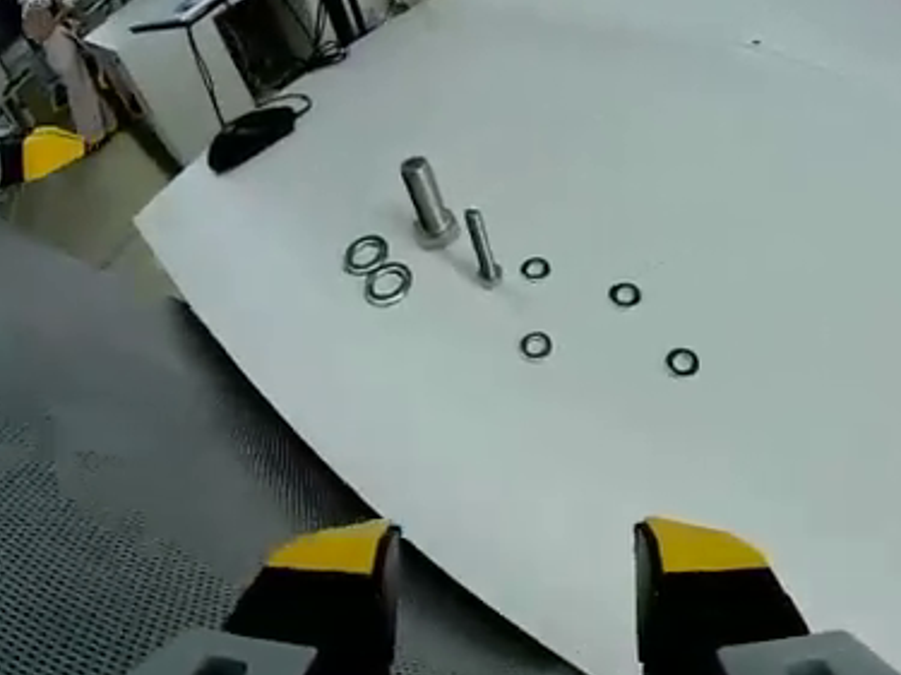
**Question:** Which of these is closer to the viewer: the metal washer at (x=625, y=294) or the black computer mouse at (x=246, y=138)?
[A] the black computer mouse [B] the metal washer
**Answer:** B

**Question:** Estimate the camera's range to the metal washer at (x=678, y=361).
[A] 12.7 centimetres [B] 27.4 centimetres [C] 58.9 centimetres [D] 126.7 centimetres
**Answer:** B

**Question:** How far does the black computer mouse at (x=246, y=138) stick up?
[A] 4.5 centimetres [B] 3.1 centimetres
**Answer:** B

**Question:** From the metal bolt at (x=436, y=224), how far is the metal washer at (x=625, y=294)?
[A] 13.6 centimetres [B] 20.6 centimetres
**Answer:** A

